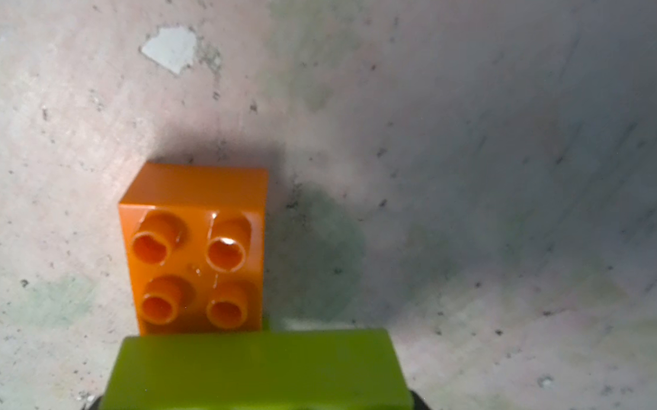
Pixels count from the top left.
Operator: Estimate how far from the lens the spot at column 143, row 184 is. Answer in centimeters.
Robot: 8.4 centimeters
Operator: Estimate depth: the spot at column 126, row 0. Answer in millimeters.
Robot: 78 millimeters
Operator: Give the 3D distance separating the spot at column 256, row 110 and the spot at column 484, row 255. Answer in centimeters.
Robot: 7.3 centimeters
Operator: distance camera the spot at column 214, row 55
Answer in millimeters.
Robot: 86 millimeters
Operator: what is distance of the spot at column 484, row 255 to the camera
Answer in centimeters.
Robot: 12.1 centimeters
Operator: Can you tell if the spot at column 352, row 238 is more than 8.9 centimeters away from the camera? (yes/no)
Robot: yes
